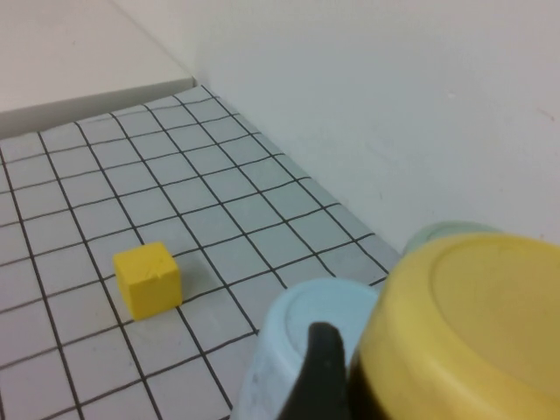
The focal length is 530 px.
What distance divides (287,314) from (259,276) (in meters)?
0.217

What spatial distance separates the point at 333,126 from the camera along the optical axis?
480 millimetres

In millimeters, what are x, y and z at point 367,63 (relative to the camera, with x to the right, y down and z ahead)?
(74, -122, 420)

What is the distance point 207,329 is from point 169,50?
1.723 feet

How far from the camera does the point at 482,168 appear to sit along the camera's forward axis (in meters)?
0.352

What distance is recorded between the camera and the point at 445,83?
359 millimetres

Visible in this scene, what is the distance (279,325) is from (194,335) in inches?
7.38

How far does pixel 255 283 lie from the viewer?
16.29 inches

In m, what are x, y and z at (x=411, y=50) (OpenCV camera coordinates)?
(0.098, -0.118, 0.377)

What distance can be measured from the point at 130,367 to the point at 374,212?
9.42 inches

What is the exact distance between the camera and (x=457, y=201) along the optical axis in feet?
1.243

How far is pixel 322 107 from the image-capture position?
48.7 cm

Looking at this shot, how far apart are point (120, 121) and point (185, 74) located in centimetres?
15.7

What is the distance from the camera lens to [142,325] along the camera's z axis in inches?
14.75

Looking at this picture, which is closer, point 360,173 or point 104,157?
point 360,173

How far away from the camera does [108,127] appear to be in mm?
604

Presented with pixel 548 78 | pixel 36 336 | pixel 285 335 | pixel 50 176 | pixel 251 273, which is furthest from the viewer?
pixel 50 176

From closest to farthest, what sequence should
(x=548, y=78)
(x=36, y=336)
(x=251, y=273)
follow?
(x=548, y=78), (x=36, y=336), (x=251, y=273)

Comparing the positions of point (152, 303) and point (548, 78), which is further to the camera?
point (152, 303)

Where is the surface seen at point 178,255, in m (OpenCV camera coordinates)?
(-0.079, 0.032, 0.436)

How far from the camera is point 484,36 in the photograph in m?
0.324

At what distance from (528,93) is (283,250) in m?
0.221

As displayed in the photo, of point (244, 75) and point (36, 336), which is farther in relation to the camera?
point (244, 75)
